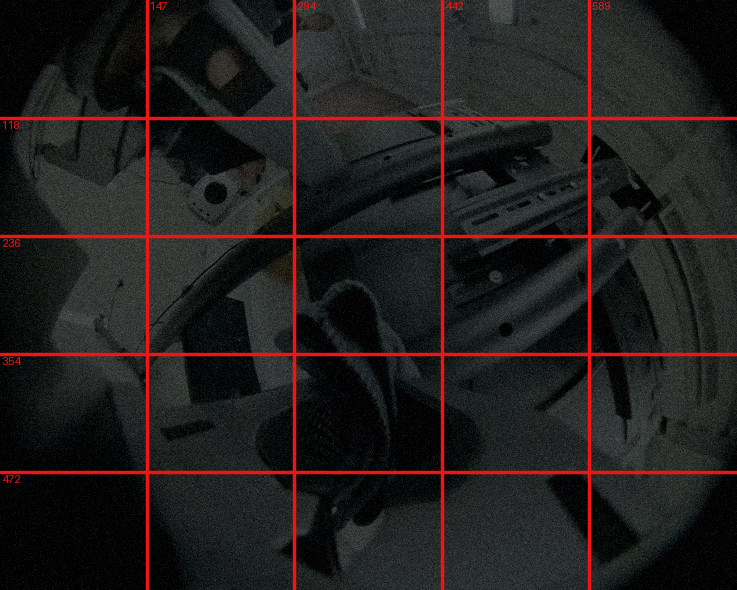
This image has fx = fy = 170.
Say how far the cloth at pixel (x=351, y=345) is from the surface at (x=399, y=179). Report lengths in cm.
Roughly 19.0 cm.
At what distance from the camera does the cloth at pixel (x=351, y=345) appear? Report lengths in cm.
Roughly 7.8 cm.
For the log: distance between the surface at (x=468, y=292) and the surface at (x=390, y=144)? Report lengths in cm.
Roughly 43.3 cm.
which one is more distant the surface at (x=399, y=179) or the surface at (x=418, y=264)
The surface at (x=418, y=264).
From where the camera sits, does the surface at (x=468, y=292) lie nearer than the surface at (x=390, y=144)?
Yes.
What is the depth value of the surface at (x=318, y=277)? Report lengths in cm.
Roughly 25.1 cm.
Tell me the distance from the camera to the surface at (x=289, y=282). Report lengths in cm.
Roughly 88.8 cm.
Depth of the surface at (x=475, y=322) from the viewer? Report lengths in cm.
Roughly 11.6 cm.
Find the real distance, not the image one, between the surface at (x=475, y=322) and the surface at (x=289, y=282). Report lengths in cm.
Roughly 93.4 cm.
